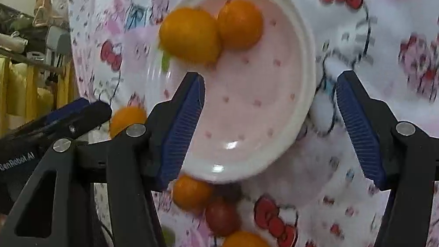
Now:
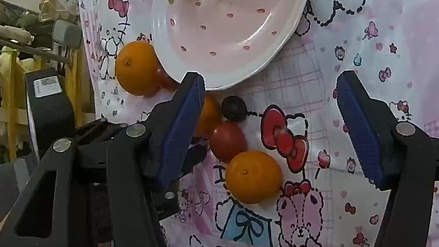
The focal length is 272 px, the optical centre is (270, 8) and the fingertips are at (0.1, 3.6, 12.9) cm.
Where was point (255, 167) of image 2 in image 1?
[247, 242]
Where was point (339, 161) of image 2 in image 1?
out of view
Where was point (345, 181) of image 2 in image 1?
out of view
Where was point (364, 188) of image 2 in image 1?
out of view
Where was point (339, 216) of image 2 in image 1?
out of view
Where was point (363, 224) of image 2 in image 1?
out of view
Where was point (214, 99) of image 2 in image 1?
[210, 184]
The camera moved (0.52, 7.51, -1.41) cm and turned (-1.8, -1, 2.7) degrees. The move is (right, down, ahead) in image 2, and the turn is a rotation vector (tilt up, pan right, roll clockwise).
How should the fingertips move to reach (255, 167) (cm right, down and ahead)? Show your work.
Match in image 1: (247, 242)
Lens distortion: too large to triangulate
Estimated depth ≈ 17.4 cm
Right of the camera ≈ -1.1 cm
Down from the camera ≈ 11.6 cm
From the fingertips = (right, down, depth) - fingertips = (-1.1, 11.6, 17.4) - (0.1, 3.6, 12.9) = (-1.2, 8.0, 4.5) cm
Between the fingers? no
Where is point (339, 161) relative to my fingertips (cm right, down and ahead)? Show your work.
Match in image 1: out of view, so can't triangulate
Estimated depth ≈ 15.9 cm
Right of the camera ≈ 4.7 cm
Down from the camera ≈ 10.4 cm
From the fingertips = (right, down, depth) - fingertips = (4.7, 10.4, 15.9) - (0.1, 3.6, 12.9) = (4.6, 6.8, 3.0) cm
Between the fingers? no
